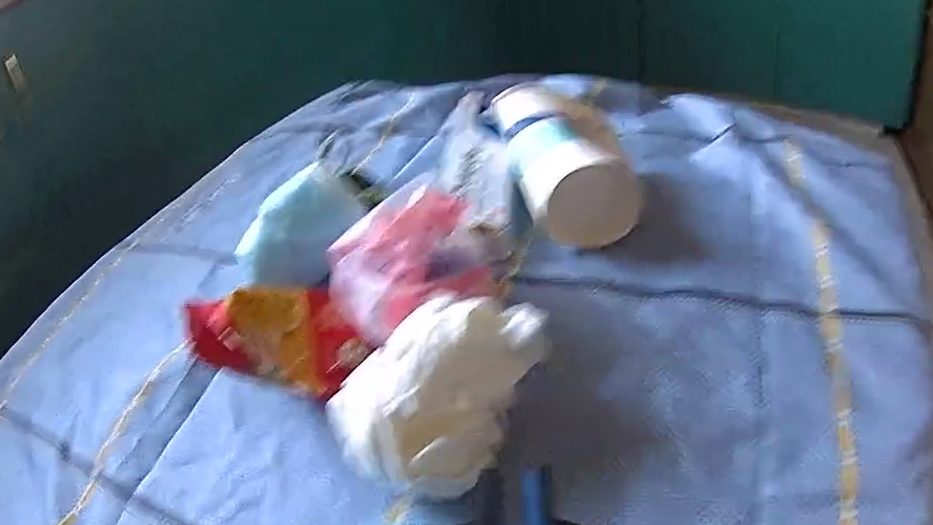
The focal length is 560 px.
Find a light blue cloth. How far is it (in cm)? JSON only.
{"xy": [678, 413], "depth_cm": 20.2}
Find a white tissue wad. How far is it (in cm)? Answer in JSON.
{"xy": [418, 416], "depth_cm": 16.4}
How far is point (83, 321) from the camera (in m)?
0.297
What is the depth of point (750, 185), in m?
0.301
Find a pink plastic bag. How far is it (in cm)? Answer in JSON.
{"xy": [413, 250], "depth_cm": 19.5}
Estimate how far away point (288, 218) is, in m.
0.244
